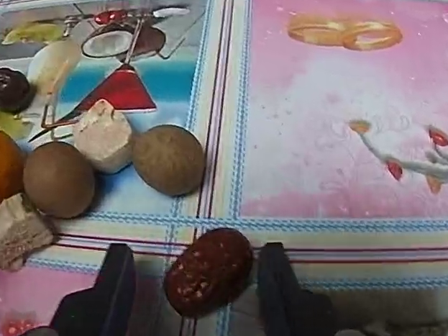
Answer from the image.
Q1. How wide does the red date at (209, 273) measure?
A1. 2.8 cm

